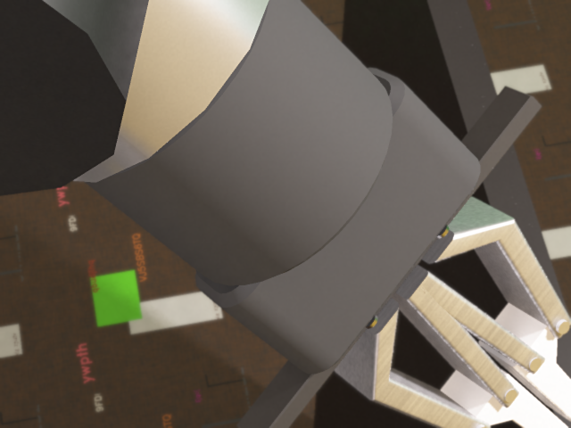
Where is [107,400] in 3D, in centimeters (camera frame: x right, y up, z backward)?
(-22.5, -23.6, -176.5)

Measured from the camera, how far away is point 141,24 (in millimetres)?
300

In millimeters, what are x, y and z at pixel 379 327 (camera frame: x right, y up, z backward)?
(28, -34, -414)

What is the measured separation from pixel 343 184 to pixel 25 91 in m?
0.097

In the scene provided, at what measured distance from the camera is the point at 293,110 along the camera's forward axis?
346mm

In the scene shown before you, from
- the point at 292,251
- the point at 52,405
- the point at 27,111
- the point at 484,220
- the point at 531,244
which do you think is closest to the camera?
the point at 27,111

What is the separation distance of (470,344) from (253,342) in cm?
138.3

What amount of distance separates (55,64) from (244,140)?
2.72 inches

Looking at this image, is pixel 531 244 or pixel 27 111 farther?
pixel 531 244

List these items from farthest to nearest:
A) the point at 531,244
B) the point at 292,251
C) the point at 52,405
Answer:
1. the point at 52,405
2. the point at 531,244
3. the point at 292,251

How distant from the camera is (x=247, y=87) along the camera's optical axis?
1.105 ft

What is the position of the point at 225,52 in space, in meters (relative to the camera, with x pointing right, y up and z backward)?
(-0.014, 0.038, -0.328)

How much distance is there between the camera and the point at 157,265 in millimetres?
1856

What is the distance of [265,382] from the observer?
1779mm

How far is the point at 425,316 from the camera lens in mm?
418

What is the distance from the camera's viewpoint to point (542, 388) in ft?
1.496

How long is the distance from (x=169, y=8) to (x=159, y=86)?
0.018 m

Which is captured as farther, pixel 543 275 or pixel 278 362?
pixel 278 362

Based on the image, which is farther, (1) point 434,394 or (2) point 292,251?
(1) point 434,394

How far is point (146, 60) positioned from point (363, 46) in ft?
2.025

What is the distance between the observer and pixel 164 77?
1.054ft

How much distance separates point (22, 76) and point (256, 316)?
12.3cm

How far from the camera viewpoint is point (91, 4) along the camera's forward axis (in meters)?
0.275
